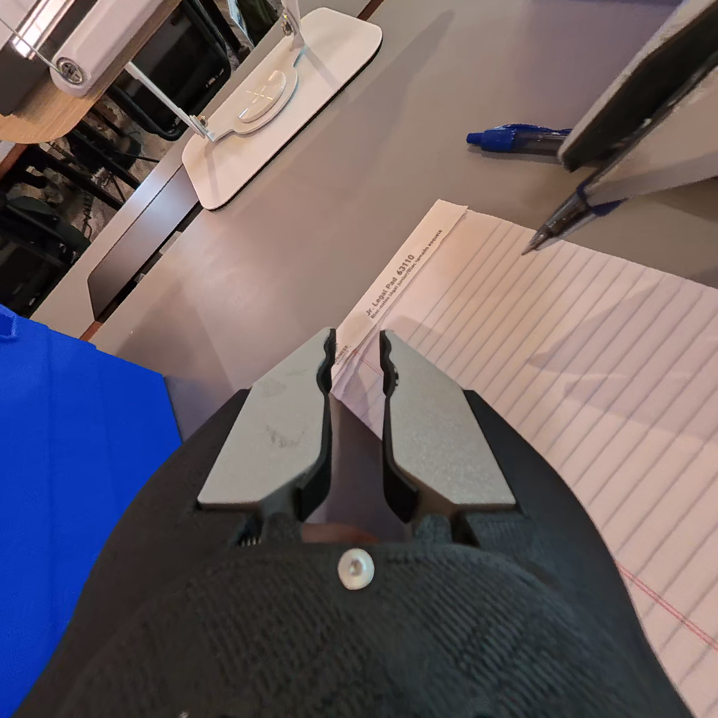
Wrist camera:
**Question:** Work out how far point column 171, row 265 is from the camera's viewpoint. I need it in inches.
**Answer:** Point column 171, row 265 lies at roughly 11.9 inches from the camera.

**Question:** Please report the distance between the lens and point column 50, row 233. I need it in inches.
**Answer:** Relative to the camera, point column 50, row 233 sits at a depth of 60.6 inches.

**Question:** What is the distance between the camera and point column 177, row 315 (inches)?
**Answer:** From the viewpoint of this photo, point column 177, row 315 is 10.6 inches away.

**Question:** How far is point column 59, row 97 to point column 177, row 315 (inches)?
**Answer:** The Euclidean distance from point column 59, row 97 to point column 177, row 315 measures 5.9 inches.

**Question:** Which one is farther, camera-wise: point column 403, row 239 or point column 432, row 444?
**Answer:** For point column 403, row 239 versus point column 432, row 444, the deeper object is point column 403, row 239.

